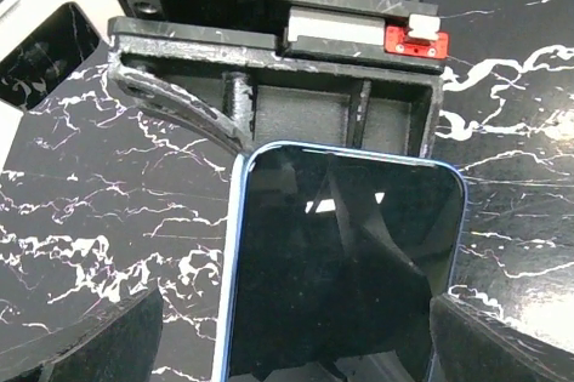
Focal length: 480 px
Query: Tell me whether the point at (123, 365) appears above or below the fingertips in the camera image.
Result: Below
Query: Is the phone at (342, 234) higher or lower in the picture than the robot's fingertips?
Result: Higher
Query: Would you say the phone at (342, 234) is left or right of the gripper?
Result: Right
